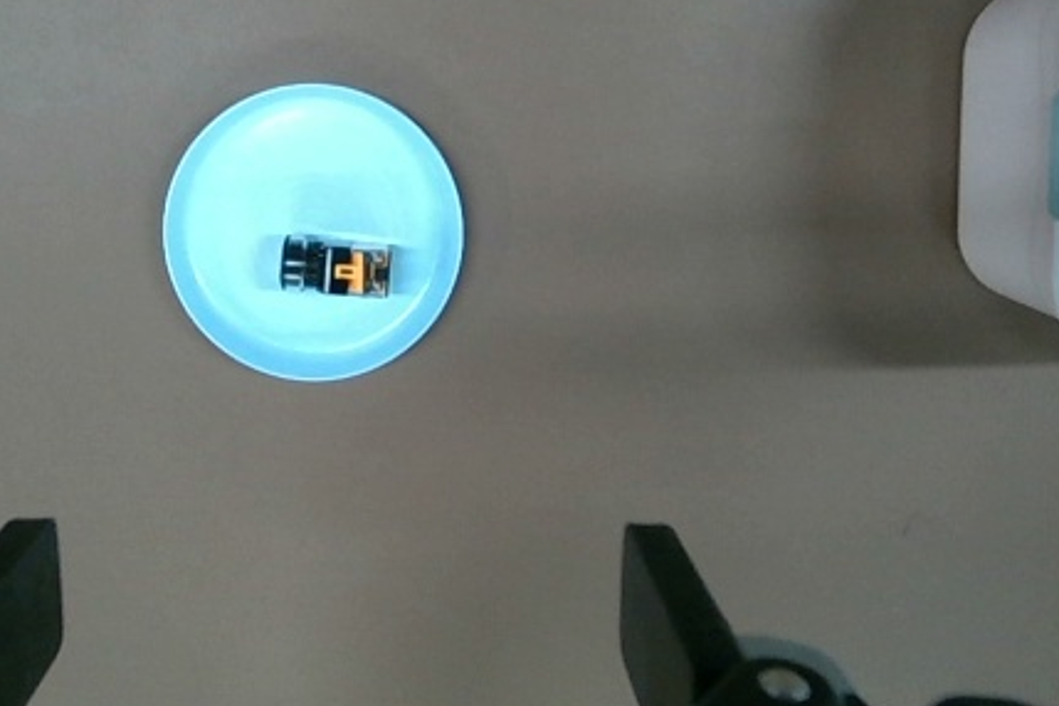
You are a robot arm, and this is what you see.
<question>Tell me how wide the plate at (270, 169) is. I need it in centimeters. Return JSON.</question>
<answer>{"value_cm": 18.8}</answer>
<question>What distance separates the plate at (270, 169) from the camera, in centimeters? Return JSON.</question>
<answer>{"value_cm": 60.2}</answer>
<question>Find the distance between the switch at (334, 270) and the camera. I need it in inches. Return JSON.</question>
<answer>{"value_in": 22.7}</answer>
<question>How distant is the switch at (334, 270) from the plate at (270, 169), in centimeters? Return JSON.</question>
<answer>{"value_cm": 7.9}</answer>
